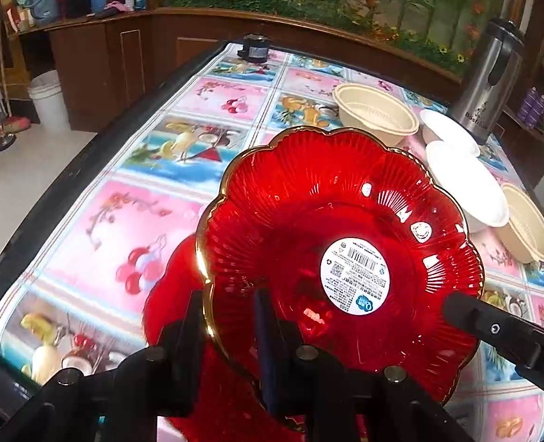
As seen in the photo, which lies farther from the camera: the surface at (382, 30) or the surface at (33, 143)?
the surface at (33, 143)
Which lies at the greater depth: the surface at (422, 242) or the surface at (67, 129)?
the surface at (67, 129)
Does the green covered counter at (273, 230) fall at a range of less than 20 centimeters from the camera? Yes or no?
This image doesn't seem to have a green covered counter in it.
